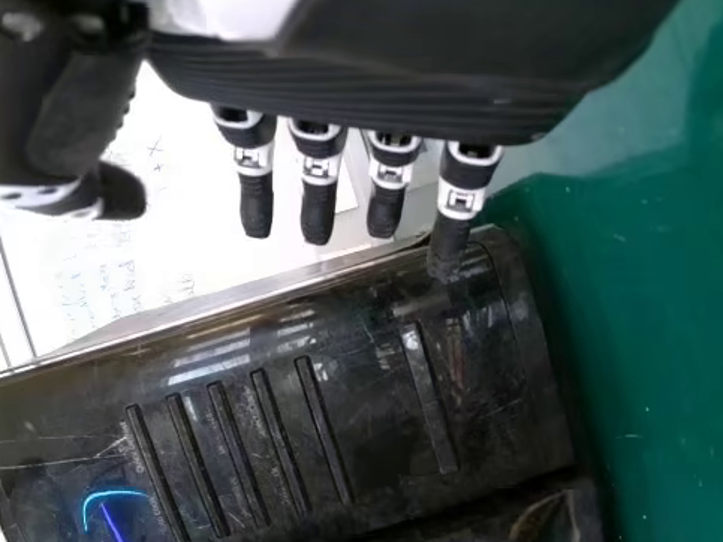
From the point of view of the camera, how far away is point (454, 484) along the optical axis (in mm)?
229

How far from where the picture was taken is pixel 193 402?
227 millimetres

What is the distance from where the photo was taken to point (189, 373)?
0.227 meters

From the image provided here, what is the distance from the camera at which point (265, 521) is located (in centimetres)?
22.9

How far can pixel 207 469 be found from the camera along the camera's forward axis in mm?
228

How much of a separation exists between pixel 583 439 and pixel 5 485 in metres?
0.274

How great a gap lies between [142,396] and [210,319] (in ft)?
0.150

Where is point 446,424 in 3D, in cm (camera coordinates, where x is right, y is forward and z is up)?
(3.6, 22.8, -6.5)

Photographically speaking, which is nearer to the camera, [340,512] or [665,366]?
[665,366]

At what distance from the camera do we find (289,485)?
0.229 metres

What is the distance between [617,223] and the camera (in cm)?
16.7

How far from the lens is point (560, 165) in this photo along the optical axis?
0.638 feet

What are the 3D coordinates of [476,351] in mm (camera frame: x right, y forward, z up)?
(48, 228, -33)

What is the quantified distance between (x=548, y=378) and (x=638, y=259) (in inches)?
3.32

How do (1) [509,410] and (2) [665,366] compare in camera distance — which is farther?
(1) [509,410]

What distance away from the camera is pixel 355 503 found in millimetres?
229

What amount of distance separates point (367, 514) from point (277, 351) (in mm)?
81

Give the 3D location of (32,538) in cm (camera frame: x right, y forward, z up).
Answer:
(-16.2, 23.1, -13.2)

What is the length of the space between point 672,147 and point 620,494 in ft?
0.496

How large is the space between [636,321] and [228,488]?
17.7 cm

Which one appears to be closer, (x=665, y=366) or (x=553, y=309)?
(x=665, y=366)
